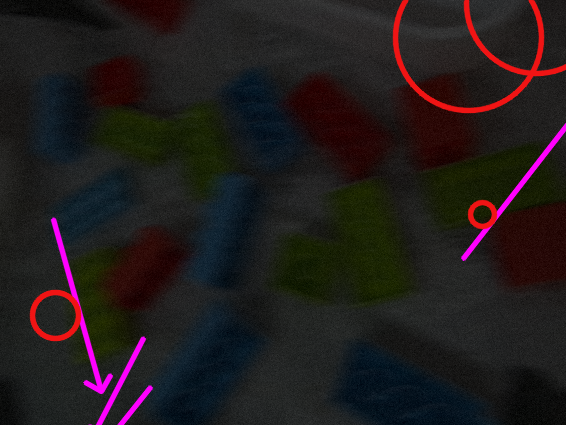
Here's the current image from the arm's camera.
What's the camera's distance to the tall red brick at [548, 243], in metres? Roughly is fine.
0.24 metres
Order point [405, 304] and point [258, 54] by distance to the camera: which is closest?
point [405, 304]
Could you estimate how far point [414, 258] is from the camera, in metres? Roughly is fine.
0.29 metres
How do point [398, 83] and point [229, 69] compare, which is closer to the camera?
point [398, 83]
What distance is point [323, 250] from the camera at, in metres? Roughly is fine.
0.30 metres
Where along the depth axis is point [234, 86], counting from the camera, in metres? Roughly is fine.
0.33 metres
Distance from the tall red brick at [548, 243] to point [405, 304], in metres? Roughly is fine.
0.08 metres
